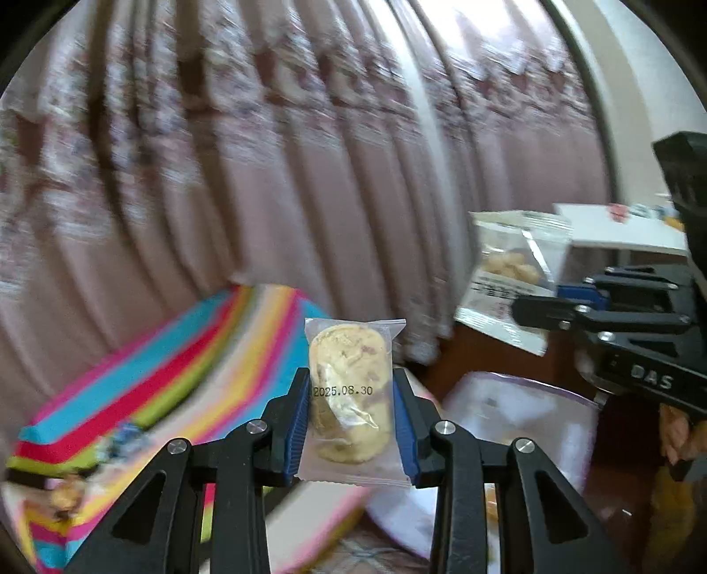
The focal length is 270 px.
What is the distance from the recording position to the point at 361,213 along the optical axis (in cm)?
84.6

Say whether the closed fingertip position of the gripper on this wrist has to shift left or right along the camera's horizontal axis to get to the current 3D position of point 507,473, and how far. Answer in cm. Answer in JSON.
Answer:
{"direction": "right", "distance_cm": 4.8}

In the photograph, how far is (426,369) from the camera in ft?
4.346

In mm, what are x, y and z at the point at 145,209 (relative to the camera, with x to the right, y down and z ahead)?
(-479, -222, 477)

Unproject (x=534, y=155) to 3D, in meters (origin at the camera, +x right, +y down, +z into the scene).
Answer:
(0.989, -0.796, 1.043)

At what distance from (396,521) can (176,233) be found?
2.406ft

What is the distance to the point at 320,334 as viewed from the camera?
12.7cm

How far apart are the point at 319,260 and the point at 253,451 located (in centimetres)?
76.2

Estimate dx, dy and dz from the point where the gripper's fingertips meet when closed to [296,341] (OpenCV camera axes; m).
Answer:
(-0.104, 0.038, 0.397)

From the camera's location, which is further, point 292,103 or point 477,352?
point 477,352

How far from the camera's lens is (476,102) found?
1.088m

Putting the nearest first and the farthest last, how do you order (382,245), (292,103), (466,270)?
(292,103), (382,245), (466,270)

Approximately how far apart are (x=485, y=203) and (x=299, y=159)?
1172mm

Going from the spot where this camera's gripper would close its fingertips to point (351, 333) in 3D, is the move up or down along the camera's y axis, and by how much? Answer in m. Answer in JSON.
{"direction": "up", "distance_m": 0.021}

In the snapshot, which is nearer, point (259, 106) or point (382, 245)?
point (259, 106)

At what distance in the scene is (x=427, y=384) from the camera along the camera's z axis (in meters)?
1.237

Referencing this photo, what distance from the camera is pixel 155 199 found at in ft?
1.623

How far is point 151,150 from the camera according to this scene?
0.447 m

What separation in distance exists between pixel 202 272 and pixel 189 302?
0.092 metres

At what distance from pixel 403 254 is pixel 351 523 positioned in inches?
36.28

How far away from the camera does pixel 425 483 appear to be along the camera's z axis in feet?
0.211

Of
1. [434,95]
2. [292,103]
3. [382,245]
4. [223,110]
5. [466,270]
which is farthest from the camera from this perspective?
[466,270]

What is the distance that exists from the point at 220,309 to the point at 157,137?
49.2cm

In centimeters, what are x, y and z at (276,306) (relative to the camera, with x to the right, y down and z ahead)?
(-15.5, 0.4, 56.2)

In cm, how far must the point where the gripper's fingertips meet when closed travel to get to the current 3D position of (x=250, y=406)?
43.0

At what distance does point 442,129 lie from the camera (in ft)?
4.212

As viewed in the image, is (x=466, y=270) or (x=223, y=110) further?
(x=466, y=270)
